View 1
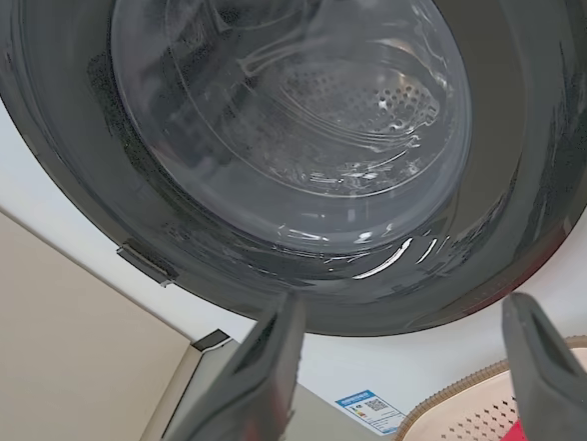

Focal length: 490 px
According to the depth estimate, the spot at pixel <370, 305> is 520mm from the camera.
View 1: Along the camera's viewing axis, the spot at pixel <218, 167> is 531mm out.
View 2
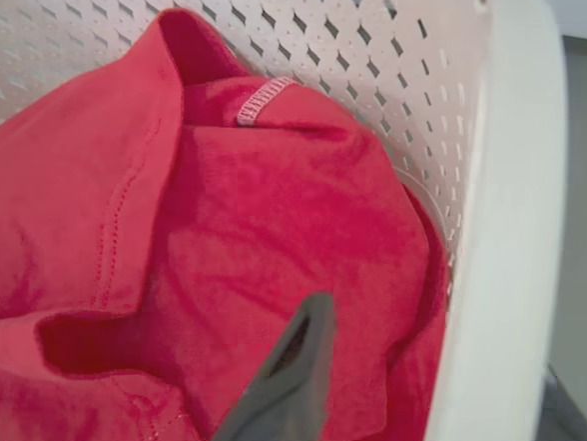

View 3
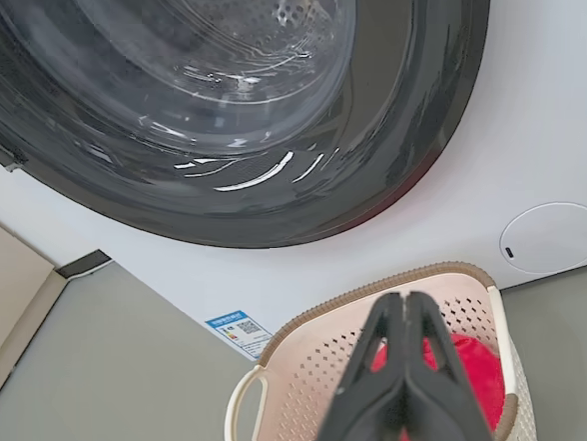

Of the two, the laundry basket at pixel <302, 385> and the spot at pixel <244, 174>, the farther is the laundry basket at pixel <302, 385>.
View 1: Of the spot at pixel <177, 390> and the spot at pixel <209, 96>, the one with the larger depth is the spot at pixel <177, 390>.
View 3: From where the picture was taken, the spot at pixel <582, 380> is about 468mm away.
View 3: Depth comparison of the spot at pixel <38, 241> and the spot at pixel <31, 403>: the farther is the spot at pixel <38, 241>.
